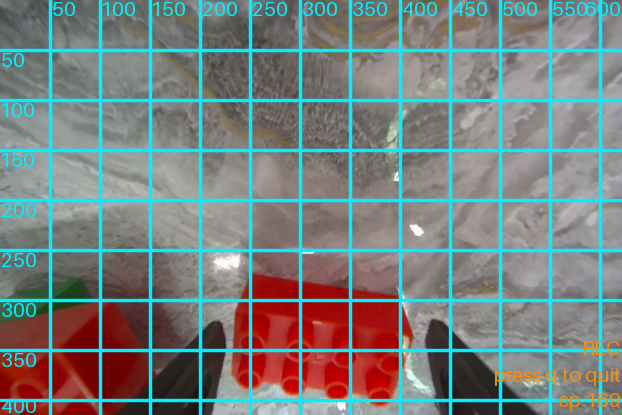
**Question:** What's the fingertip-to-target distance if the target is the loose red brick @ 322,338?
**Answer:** I estimate 0.7 centimetres.

